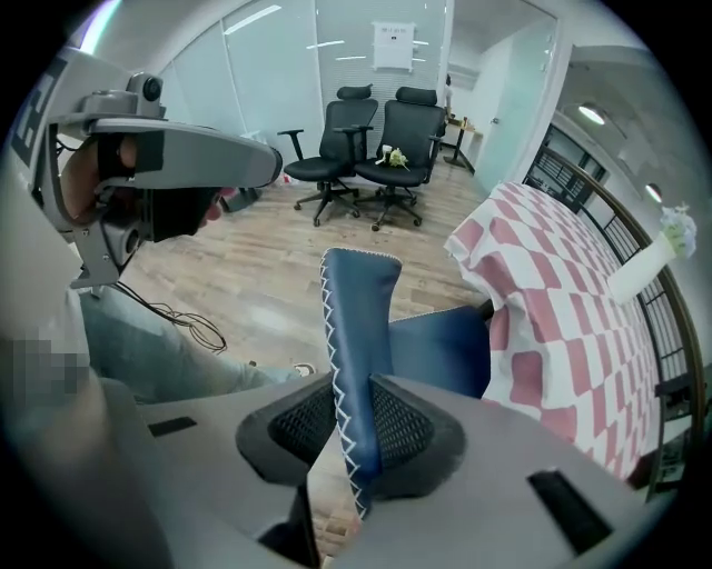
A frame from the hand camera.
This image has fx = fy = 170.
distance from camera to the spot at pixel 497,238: 10 inches
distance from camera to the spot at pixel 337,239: 52 inches
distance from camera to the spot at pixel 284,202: 65 inches
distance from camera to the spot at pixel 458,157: 104 inches
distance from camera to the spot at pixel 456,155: 97 inches
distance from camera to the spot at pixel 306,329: 37 inches
